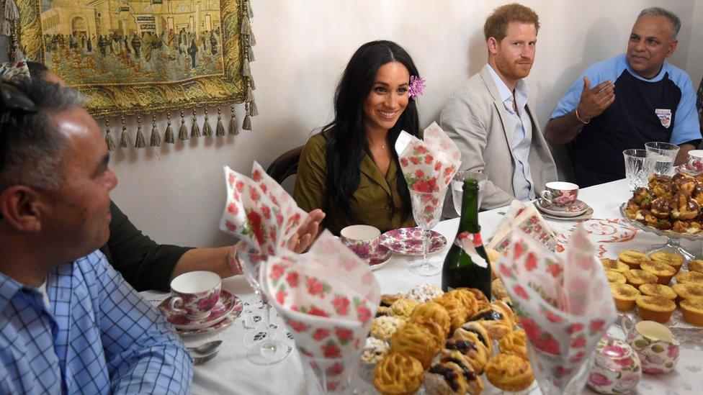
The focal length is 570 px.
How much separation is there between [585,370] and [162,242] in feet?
6.07

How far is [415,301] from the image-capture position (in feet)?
3.67

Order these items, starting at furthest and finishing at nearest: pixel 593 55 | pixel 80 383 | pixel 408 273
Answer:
pixel 593 55 → pixel 408 273 → pixel 80 383

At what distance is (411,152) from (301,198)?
84 centimetres

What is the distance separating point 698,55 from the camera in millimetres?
3615

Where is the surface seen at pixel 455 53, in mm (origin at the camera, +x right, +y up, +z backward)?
(512, 709, -2824)

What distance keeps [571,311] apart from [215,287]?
69cm

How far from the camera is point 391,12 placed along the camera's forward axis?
8.38 feet

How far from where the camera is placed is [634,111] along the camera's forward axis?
9.86ft

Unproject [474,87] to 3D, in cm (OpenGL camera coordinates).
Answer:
(55, 49, -255)

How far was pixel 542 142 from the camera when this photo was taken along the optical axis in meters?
2.74

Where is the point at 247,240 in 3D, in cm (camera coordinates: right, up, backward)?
(-18, -8, -100)

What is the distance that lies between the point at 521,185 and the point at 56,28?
1968 mm

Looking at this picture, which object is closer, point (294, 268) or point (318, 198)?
point (294, 268)

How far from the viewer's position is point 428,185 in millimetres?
1335

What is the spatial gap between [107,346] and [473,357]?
0.64 m

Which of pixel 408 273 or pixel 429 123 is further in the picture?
pixel 429 123

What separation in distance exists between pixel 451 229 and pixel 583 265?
0.96 meters

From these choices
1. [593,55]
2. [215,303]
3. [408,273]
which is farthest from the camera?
[593,55]

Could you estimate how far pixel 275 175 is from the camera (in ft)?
7.40

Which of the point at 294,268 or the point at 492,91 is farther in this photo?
the point at 492,91

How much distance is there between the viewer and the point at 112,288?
1.04 metres

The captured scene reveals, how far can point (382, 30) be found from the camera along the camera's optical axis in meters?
2.54
